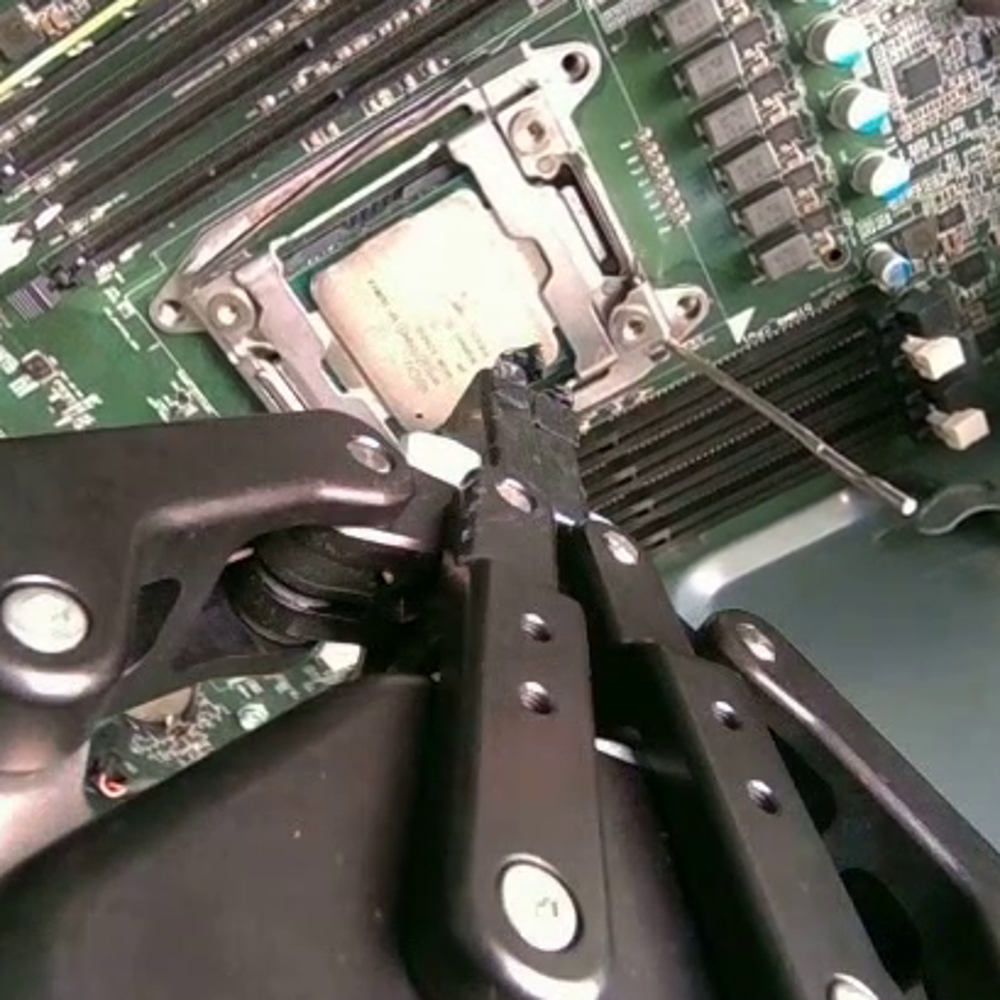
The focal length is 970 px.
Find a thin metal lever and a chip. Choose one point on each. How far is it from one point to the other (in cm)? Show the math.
Thin metal lever: pixel (773, 414), depth ~ 21.8 cm
Chip: pixel (424, 311), depth ~ 19.7 cm
Gap in the image plane ~ 8.1 cm
Depth gap = 21.8 - 19.7 = 2.1 cm
Straight-line distance = sqrt(gap in the image plane**2 + depth gap**2) = sqrt(8.1**2 + 2.1**2) = 8.4 cm
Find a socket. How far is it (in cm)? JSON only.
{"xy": [228, 294], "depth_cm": 19.4}
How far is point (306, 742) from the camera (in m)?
0.08
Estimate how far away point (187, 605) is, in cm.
9.8
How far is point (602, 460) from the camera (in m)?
0.23
